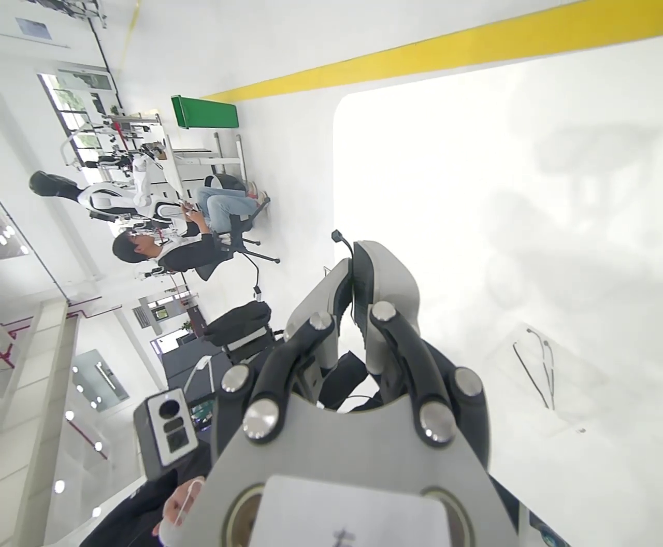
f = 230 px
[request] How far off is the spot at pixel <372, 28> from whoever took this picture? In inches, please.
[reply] 39.7 inches.
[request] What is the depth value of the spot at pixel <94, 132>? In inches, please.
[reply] 171.3 inches.
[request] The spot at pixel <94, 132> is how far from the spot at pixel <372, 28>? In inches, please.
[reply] 241.0 inches.
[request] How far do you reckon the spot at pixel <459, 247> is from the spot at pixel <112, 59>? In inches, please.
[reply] 294.1 inches.
